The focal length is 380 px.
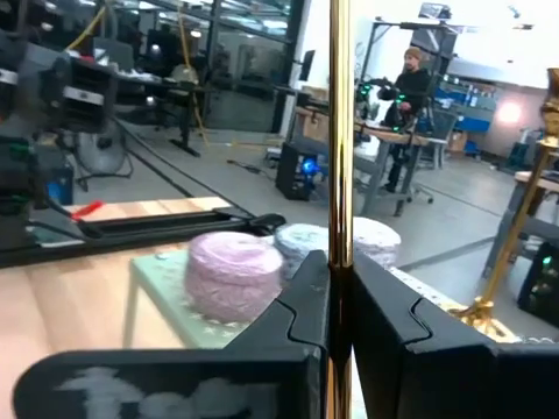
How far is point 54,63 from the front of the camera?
31.1 cm

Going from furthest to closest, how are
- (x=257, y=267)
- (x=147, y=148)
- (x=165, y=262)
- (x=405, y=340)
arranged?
(x=147, y=148), (x=165, y=262), (x=257, y=267), (x=405, y=340)

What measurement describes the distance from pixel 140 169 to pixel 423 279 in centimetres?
256.8

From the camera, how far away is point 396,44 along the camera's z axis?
11.499 feet

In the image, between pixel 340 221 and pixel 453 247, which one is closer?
pixel 340 221

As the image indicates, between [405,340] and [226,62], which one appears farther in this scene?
[226,62]

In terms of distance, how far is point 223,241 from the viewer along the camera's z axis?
0.253 metres

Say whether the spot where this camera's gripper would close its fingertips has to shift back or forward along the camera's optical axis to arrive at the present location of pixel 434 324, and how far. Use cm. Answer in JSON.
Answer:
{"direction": "back", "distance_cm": 4.5}

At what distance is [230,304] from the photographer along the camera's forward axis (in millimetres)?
228

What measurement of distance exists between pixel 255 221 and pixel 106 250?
0.817 ft

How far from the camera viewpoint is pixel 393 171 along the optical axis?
357.6cm

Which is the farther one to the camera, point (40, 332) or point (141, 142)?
point (141, 142)

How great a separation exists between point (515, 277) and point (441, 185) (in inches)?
94.66

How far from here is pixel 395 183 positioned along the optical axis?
362.9 cm

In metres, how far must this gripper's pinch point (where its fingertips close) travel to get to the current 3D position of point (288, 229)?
0.190

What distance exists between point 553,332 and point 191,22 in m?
4.572

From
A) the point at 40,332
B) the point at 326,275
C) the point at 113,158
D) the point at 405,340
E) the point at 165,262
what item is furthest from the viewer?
the point at 113,158

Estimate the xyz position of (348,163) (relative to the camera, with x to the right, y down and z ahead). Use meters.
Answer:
(0.018, -0.012, 0.094)

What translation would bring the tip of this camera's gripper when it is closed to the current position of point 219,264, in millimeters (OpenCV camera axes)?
(-54, 15, 118)

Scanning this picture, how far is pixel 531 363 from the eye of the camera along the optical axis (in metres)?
0.033

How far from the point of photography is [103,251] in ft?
1.771

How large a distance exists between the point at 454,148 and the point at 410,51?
229.6cm

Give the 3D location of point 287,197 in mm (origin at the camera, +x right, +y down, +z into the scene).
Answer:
(76, -114, 3492)

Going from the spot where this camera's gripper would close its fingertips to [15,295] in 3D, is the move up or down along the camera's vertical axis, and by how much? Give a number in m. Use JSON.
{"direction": "down", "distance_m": 0.076}

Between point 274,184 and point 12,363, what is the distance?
347.1 cm

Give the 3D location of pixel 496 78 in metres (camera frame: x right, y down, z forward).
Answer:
(2.841, -1.715, 4.672)

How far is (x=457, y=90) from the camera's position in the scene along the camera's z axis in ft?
16.088
